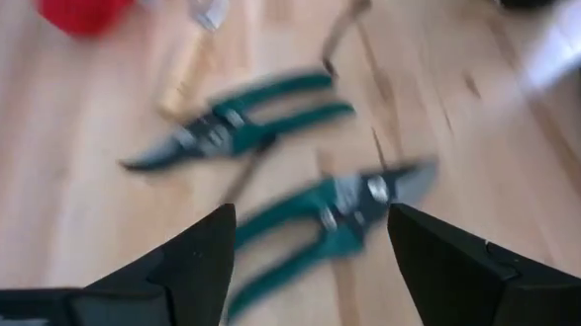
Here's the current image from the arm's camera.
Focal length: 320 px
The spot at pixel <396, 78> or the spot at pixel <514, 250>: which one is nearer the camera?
The spot at pixel <514, 250>, I think.
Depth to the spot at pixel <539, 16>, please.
Roughly 279mm.
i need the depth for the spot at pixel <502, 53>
The spot at pixel <502, 53> sits about 263mm away.
